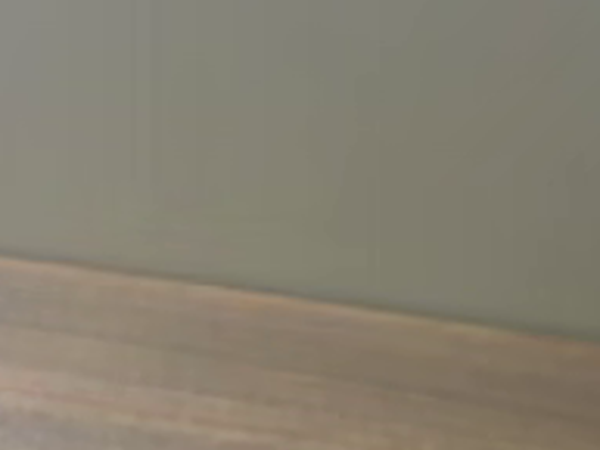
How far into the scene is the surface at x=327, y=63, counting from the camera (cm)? 57 cm
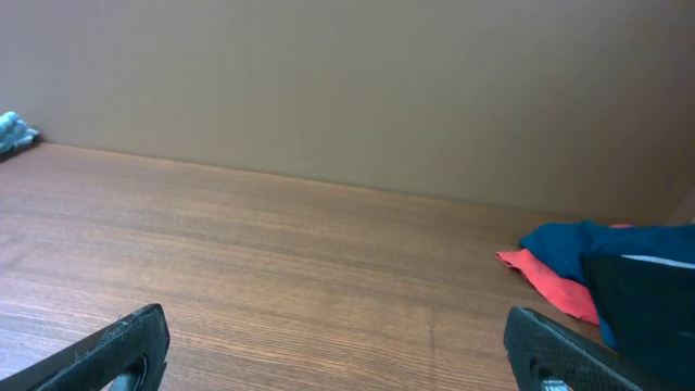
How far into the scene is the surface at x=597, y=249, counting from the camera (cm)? 41 cm
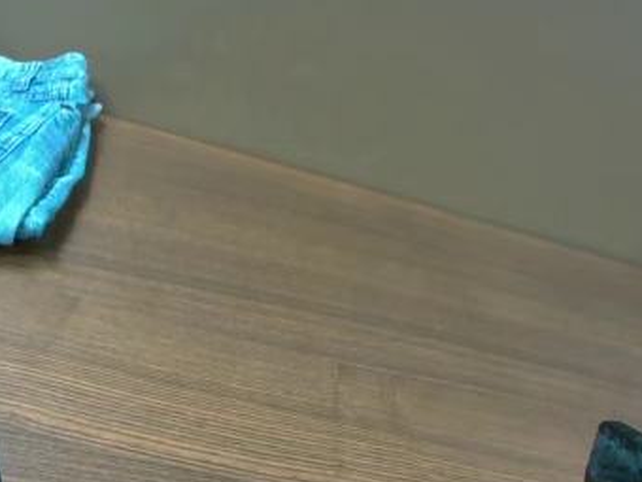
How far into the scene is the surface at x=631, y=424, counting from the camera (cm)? 43 cm
